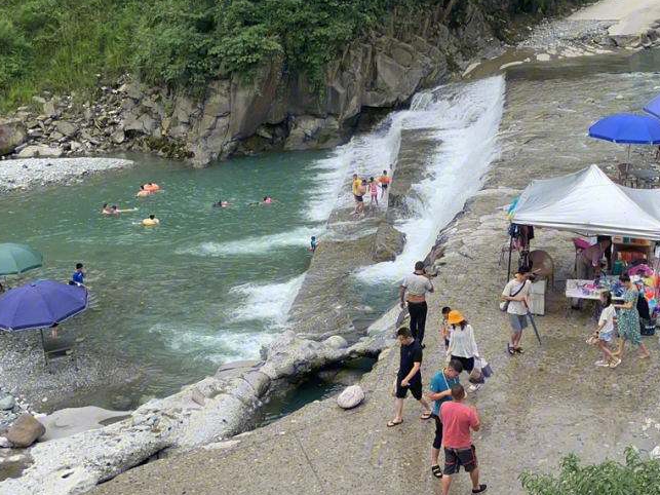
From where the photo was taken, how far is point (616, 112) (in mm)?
25093

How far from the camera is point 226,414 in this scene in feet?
39.9

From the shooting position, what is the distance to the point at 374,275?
18175 mm

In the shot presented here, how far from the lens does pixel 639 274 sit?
12.5 m

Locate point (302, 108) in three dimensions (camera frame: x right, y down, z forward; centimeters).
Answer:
(-106, -537, 3359)

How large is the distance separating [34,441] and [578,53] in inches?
1170

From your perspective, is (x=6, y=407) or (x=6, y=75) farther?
(x=6, y=75)

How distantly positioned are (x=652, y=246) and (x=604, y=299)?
2149 millimetres

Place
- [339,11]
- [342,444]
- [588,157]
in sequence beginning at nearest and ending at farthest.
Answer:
[342,444]
[588,157]
[339,11]

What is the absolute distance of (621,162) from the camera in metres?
20.1

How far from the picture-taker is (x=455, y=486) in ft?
29.9

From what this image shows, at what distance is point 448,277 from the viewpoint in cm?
1499

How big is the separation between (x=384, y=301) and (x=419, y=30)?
72.5 feet

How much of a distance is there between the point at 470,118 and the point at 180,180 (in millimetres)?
10154

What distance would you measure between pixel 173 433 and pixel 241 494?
2.54 metres

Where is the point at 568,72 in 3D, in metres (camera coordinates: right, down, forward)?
(8.94, -6.57, 32.23)

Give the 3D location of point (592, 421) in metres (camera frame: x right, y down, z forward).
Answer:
(3.04, 2.01, 9.97)

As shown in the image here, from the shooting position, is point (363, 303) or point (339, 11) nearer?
point (363, 303)

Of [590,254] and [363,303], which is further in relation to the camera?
[363,303]

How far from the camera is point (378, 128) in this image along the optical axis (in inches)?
1323

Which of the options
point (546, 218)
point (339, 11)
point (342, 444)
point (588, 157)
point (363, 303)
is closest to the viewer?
point (342, 444)

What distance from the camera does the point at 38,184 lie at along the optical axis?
1188 inches

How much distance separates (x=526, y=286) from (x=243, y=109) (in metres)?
22.1
